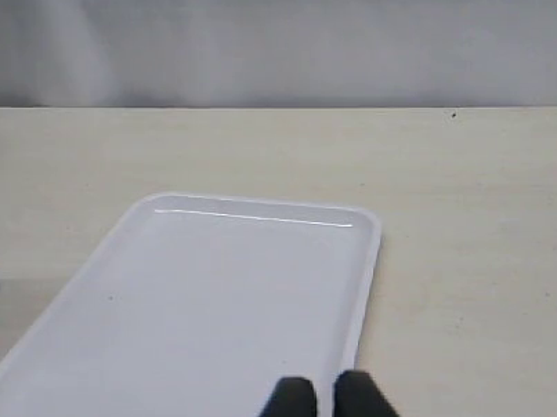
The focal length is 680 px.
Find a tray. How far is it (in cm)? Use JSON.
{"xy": [208, 298], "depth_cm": 44.8}
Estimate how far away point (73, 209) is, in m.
0.552
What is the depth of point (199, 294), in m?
0.452
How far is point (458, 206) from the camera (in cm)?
54.0
